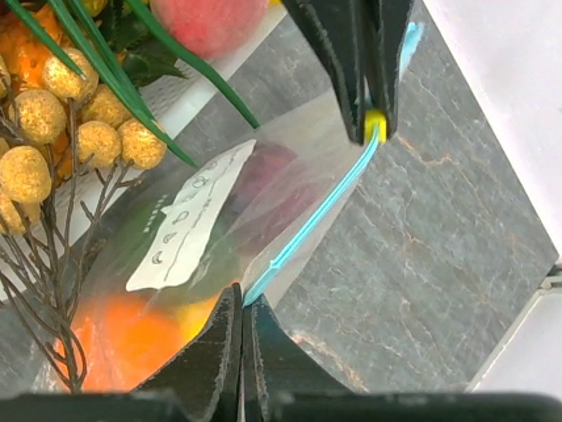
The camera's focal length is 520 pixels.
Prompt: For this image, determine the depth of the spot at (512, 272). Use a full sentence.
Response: The distance from the camera to the spot at (512, 272) is 63.7 cm.

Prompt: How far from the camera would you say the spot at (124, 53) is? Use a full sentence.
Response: The distance between the camera and the spot at (124, 53) comes out to 31.7 cm.

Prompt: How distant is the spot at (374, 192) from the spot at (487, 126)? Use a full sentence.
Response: The spot at (487, 126) and the spot at (374, 192) are 22.6 cm apart.

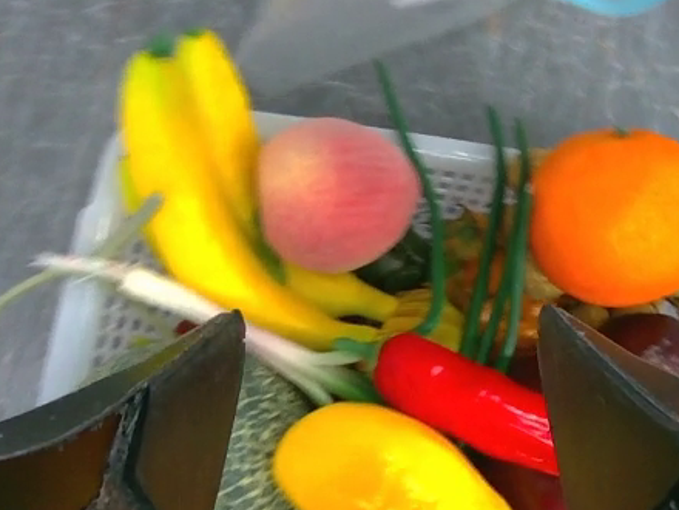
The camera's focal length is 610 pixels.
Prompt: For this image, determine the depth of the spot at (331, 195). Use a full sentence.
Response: The distance from the camera to the spot at (331, 195) is 25.7 cm.

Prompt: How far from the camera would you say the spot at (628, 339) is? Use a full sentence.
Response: The distance between the camera and the spot at (628, 339) comes out to 24.2 cm.

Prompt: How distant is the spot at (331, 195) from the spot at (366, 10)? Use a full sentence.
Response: The spot at (366, 10) and the spot at (331, 195) are 24.3 cm apart.

